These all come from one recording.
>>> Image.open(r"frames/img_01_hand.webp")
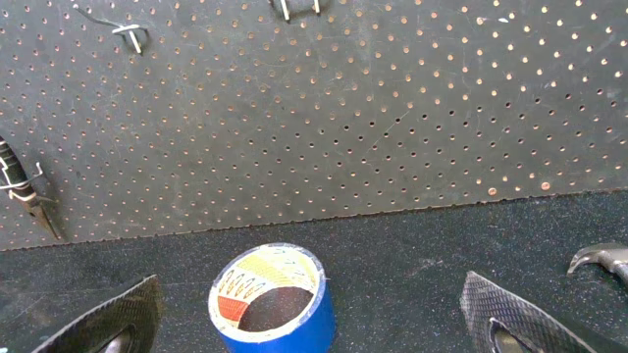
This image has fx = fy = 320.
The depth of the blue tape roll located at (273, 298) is 28.8 cm.
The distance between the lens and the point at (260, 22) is 29.5 cm.
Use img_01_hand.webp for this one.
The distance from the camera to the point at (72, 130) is 36.5 cm.
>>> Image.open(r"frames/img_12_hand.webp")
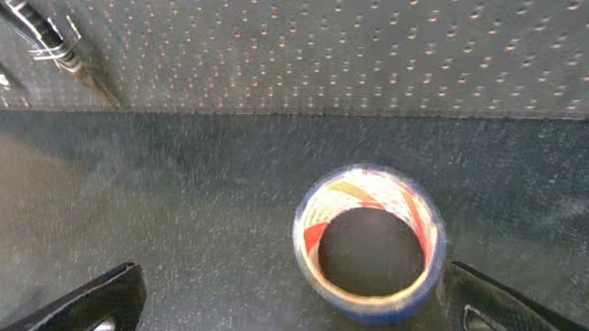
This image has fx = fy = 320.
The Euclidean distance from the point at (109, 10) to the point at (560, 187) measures 39.7 cm.
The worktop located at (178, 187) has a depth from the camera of 31.5 cm.
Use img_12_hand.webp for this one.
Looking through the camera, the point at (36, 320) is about 6.4 cm away.
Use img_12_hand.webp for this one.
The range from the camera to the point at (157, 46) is 30.7 cm.
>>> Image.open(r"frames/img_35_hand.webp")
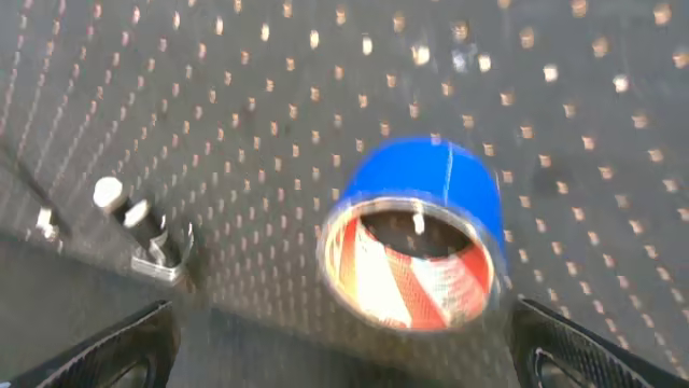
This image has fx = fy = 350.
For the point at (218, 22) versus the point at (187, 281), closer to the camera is the point at (218, 22).
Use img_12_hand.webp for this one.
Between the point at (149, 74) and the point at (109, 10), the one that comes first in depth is the point at (109, 10).
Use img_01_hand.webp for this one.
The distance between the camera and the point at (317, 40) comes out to 29.5 cm.
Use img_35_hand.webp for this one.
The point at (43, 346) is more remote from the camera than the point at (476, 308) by 18.9 cm.
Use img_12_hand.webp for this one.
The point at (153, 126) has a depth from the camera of 37.8 cm.
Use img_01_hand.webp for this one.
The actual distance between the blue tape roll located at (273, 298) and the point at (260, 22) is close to 25.3 cm.
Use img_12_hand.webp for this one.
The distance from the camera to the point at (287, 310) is 22.3 cm.
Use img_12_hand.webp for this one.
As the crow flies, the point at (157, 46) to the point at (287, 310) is 27.0 cm.
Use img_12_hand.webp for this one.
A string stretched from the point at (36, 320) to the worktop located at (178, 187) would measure 25.9 cm.
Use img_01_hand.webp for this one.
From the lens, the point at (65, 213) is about 41.4 cm away.
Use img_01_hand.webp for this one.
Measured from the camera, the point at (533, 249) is 27.7 cm away.
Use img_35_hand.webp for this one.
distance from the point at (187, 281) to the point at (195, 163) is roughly 17.3 cm
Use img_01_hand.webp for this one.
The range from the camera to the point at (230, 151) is 35.2 cm.
